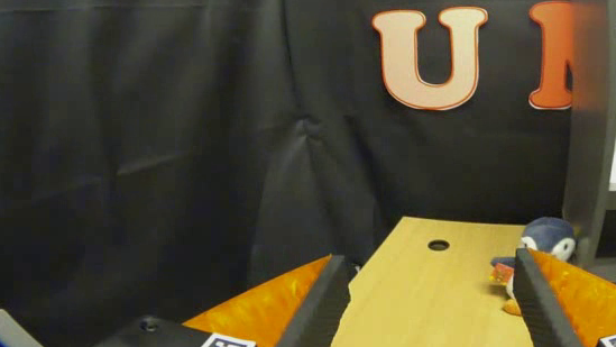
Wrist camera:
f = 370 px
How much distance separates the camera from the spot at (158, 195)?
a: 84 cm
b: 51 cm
a
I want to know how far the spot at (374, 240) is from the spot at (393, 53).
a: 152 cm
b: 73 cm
b
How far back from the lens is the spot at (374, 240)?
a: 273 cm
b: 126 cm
b
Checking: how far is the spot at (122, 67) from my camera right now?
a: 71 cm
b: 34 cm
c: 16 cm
a
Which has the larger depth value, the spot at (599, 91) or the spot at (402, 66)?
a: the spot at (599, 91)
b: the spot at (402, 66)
b
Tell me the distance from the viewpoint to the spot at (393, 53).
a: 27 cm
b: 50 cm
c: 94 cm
c
